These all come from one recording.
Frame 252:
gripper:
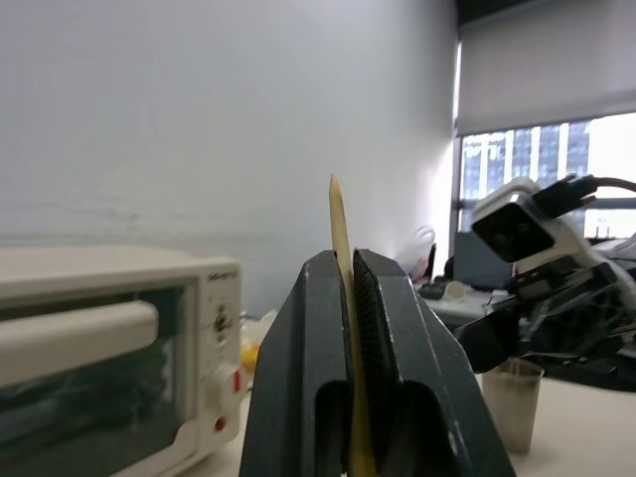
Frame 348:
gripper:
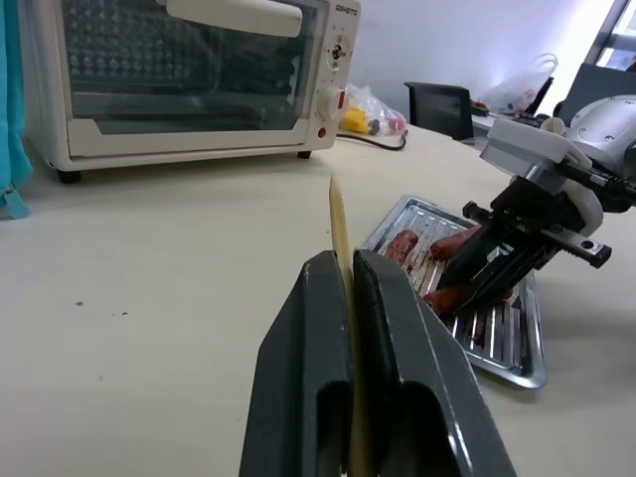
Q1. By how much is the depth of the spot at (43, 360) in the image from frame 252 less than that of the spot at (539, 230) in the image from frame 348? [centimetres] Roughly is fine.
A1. 5

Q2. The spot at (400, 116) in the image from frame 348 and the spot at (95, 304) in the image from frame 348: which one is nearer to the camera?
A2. spot at (95, 304) in the image from frame 348

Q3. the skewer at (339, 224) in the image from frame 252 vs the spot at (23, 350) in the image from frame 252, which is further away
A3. spot at (23, 350) in the image from frame 252

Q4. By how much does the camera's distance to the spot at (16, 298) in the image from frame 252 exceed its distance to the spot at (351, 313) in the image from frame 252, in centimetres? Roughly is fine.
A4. 14

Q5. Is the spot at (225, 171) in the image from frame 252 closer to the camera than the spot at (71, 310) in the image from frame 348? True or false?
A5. false

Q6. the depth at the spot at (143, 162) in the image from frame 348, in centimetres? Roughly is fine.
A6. 34

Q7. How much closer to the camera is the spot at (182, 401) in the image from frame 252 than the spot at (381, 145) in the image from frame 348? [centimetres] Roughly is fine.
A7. 33

